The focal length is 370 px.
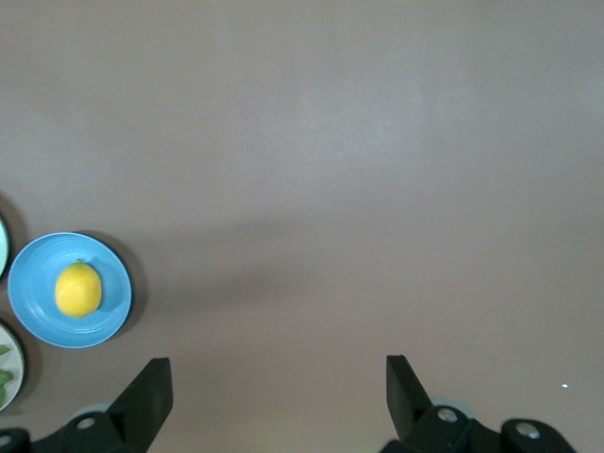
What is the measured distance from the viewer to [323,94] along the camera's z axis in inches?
22.87

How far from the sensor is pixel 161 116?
1.905 feet

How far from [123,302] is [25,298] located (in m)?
0.158

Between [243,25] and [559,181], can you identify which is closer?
[243,25]

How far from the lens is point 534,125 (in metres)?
0.593

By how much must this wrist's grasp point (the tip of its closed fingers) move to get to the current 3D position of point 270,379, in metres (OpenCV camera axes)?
(-0.050, 0.211, 0.484)

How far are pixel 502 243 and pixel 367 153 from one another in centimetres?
27.9

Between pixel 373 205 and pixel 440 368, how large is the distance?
321 mm

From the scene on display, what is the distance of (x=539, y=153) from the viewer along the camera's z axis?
60.0 cm

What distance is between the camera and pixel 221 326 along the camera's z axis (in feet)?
2.073

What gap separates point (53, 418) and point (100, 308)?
0.778 ft

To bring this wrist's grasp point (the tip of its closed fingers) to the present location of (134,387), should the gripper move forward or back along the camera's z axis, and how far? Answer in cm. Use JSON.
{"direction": "back", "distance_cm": 4.1}

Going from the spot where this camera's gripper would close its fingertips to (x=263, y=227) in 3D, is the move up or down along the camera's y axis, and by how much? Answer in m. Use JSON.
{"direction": "up", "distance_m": 0.060}

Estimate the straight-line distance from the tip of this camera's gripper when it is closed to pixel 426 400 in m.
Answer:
0.069

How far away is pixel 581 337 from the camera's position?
64.8 centimetres

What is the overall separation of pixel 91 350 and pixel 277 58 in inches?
23.17

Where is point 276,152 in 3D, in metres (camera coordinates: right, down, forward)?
(-0.046, -0.122, 0.592)

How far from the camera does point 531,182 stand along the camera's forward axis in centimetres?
60.7

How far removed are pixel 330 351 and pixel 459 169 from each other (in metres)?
0.380

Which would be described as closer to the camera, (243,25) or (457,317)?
(243,25)

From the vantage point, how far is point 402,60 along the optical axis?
57.6 centimetres

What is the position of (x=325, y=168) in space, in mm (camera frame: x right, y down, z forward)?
(34, -97, 597)

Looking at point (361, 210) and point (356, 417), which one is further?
point (356, 417)

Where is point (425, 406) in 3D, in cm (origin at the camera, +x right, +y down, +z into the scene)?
(3.8, 5.6, 11.4)

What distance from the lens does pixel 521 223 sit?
616mm
